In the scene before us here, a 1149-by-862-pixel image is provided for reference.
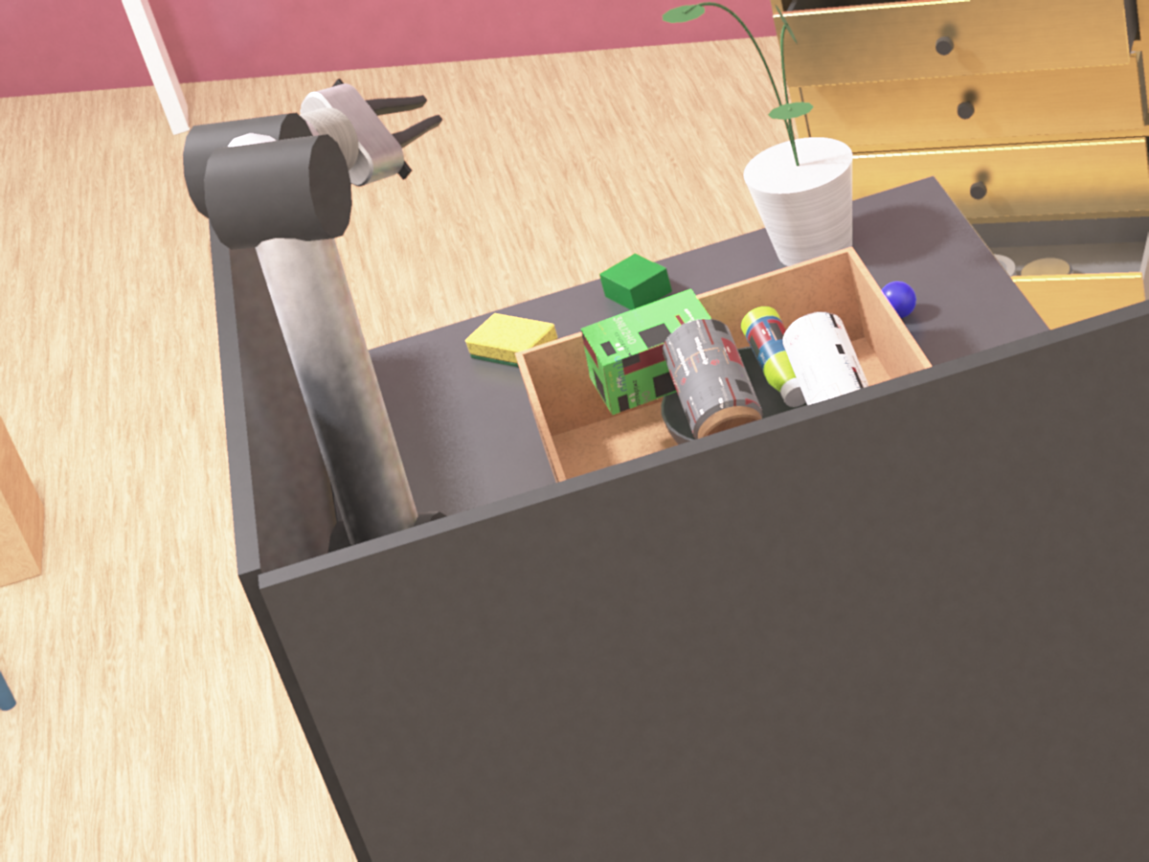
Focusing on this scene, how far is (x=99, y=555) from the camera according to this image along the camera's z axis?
3846 mm

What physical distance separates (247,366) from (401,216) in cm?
249.9

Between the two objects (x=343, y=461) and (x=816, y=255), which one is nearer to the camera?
(x=343, y=461)

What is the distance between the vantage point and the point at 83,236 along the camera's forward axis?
16.213 ft

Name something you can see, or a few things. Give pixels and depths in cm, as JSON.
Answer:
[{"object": "can", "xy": [822, 357], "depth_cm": 226.1}, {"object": "block", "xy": [635, 282], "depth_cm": 268.6}]

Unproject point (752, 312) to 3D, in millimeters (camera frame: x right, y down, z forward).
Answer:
(196, -130, 2400)

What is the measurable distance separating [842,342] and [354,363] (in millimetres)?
528

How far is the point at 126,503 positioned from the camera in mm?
3964

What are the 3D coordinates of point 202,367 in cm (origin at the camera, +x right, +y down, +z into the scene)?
(-73.7, -12.6, 431.0)

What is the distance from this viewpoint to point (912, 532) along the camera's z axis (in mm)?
1883

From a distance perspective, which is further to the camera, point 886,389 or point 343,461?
point 343,461

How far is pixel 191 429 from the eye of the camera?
162.36 inches

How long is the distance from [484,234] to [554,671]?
266.8 cm

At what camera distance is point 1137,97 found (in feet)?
10.68

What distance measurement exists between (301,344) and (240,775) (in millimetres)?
1360

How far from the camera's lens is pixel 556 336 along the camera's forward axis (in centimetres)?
267.3

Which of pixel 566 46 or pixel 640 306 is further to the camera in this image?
pixel 566 46

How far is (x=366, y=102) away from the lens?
7.618ft
